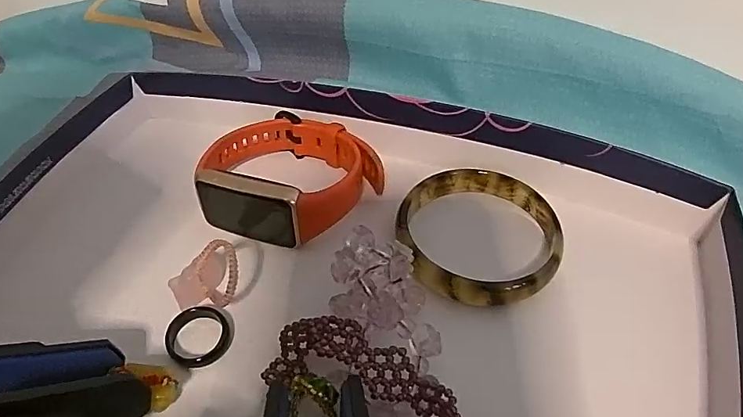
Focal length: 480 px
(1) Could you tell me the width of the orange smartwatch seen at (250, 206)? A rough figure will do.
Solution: About 0.07 m.
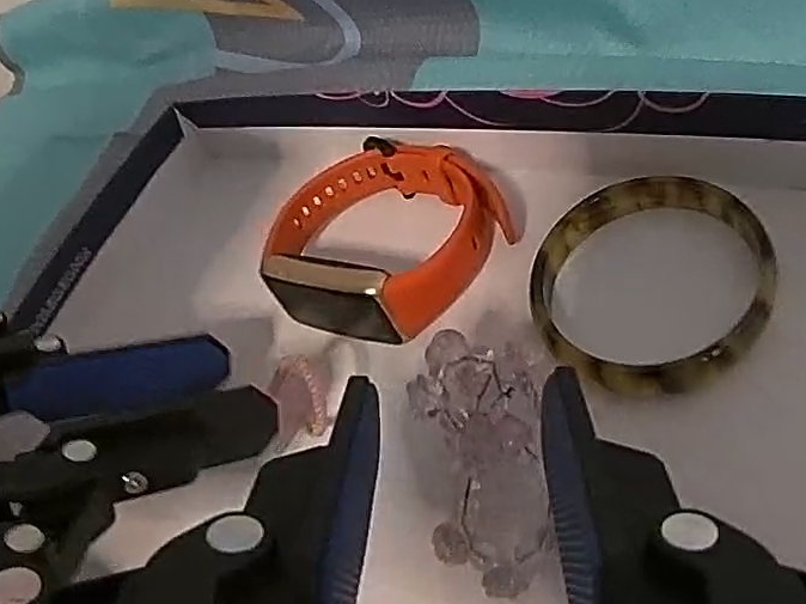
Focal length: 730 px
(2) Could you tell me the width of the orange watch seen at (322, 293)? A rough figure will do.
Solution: About 0.07 m.
